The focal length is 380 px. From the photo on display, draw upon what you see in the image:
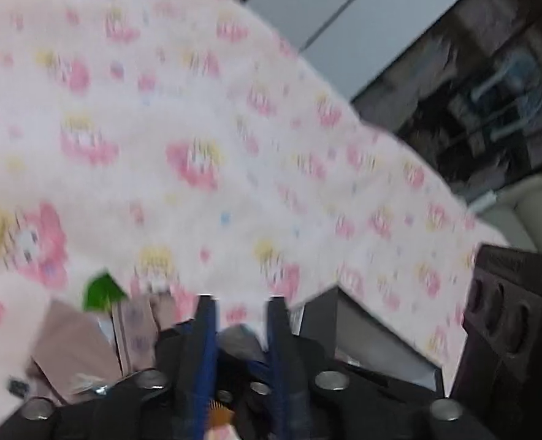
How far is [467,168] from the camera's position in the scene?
2195 mm

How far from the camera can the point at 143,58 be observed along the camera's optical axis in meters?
0.627

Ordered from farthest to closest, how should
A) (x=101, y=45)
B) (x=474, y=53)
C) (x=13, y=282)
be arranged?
(x=474, y=53)
(x=101, y=45)
(x=13, y=282)

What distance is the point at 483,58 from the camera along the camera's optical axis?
1.806 m

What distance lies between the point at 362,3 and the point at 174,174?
1708mm

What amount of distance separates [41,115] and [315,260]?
48.2cm

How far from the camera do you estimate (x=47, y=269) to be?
12.58 inches

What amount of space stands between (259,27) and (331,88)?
0.868 feet

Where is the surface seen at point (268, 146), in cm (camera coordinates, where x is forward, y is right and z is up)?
(80.7, -0.4, 15.9)

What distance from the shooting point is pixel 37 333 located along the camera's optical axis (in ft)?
0.912

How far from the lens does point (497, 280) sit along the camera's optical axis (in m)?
0.113

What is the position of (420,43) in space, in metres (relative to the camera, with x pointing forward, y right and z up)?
(1.826, 0.855, 0.970)

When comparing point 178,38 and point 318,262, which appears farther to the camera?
point 178,38

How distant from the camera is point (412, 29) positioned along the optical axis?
5.705 feet

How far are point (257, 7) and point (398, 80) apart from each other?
34.68 inches

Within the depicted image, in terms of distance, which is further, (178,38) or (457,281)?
(457,281)

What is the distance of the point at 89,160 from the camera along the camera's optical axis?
404mm

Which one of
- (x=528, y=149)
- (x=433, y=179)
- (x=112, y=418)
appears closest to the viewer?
(x=112, y=418)

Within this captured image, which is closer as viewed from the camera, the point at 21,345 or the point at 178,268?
the point at 21,345

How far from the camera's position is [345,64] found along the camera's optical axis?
190.7 cm

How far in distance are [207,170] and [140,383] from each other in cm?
49.5

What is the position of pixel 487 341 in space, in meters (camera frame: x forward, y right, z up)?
(0.108, 0.074, -0.041)

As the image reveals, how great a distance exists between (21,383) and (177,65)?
0.644 metres
